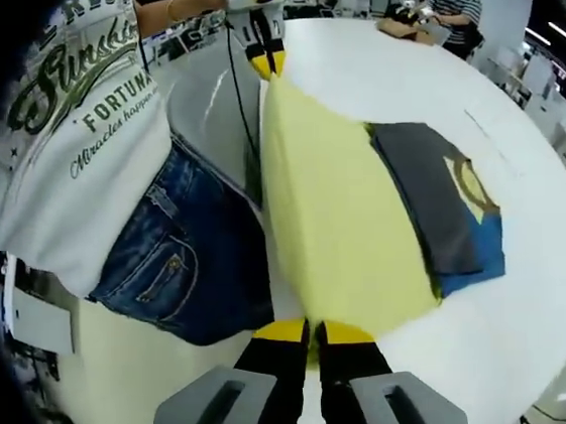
(1) Quick one: the surface at x=417, y=294 or the surface at x=385, y=138, which is farther out from the camera?
Solution: The surface at x=385, y=138
(2) The surface at x=482, y=260 to the surface at x=417, y=294, how far?
Solution: 12.7 cm
(3) Which is at less depth: the surface at x=445, y=325 or the surface at x=147, y=156?
Solution: The surface at x=147, y=156
(4) Could you estimate how far the surface at x=430, y=304 is from the camera?
Solution: 20.1 cm
(5) Estimate how far the surface at x=385, y=138 lies from the surface at x=445, y=325 in the physical scene.
Solution: 32.4 cm
